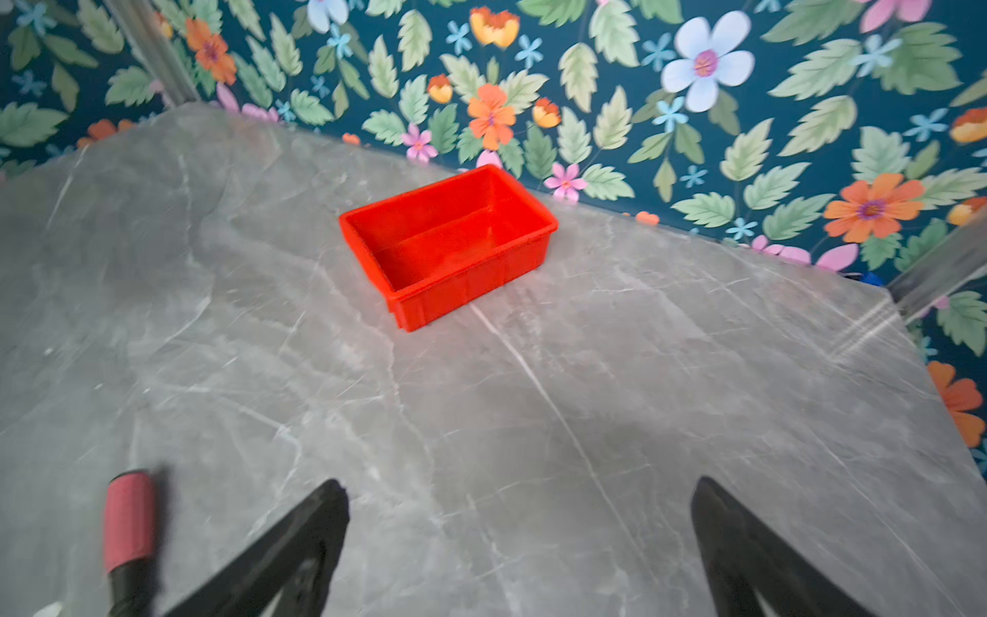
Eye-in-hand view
<question>What's the bin's width?</question>
<answer>13.4 cm</answer>
<question>Determine the length of the bin.</question>
<answer>19.9 cm</answer>
<question>How far off is the bin from whoever took this picture?</question>
<answer>35.5 cm</answer>
<question>Give me the range from the camera to the pink handle.</question>
<answer>22.6 cm</answer>
